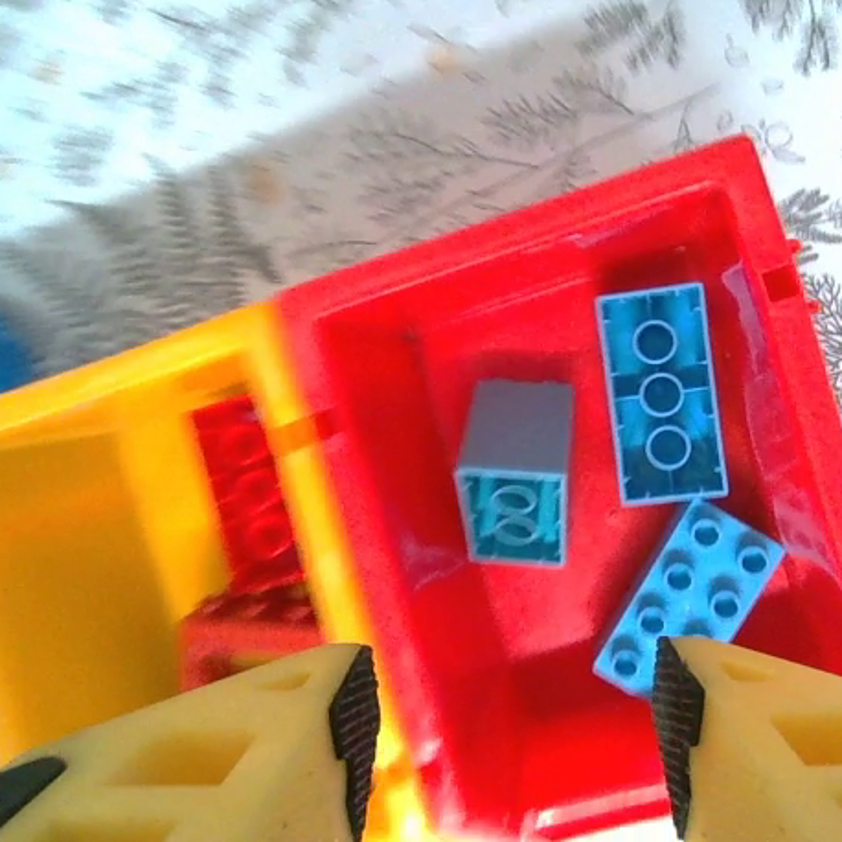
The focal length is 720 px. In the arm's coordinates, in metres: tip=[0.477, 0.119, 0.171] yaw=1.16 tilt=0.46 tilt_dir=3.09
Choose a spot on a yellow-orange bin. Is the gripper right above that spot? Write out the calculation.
Yellow-orange bin: at (61, 567)
Where the gripper would land: (588, 502)
Offset right in the picture ~ -0.163 m
Offset up in the picture ~ -0.016 m
Picture right, in the arm's axes = (cos(yaw), sin(yaw)) = (cos(1.16), sin(1.16)) = (0.399, 0.917)
Picture up, in the arm's axes = (-sin(yaw), cos(yaw)) = (-0.917, 0.399)
Move = offset right * picture right + offset up * picture up = -0.163 * (0.399, 0.917) + (-0.016) * (-0.917, 0.399) = (-0.050, -0.156) m
New position = tip + move = (0.477, 0.119) + (-0.050, -0.156) = (0.427, -0.037) m
Length of the move = sqrt((-0.050)**2 + (-0.156)**2) = 0.164 m
Lined up (within 0.02 m)? 0.164 >= 0.02, so no
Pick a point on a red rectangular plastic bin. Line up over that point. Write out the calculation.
Red rectangular plastic bin: at (521, 232)
Where the gripper would land: (588, 502)
Offset right in the picture ~ -0.010 m
Offset up in the picture ~ 0.074 m
Picture right, in the arm's axes = (cos(yaw), sin(yaw)) = (cos(1.16), sin(1.16)) = (0.399, 0.917)
Picture up, in the arm's axes = (-sin(yaw), cos(yaw)) = (-0.917, 0.399)
Move = offset right * picture right + offset up * picture up = -0.010 * (0.399, 0.917) + 0.074 * (-0.917, 0.399) = (-0.072, 0.020) m
New position = tip + move = (0.477, 0.119) + (-0.072, 0.020) = (0.405, 0.139) m
Length of the move = sqrt((-0.072)**2 + 0.020**2) = 0.075 m
Already lined up (within 0.02 m)? 0.075 >= 0.02, so no
